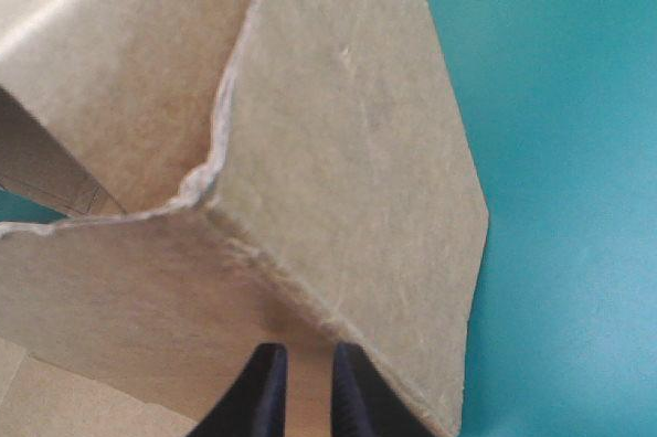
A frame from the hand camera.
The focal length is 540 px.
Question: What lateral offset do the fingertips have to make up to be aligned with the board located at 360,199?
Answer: 1.3 centimeters right

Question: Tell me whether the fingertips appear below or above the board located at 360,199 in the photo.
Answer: below

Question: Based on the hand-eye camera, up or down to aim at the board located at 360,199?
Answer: up

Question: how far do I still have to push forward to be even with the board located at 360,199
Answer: about 2.3 centimeters

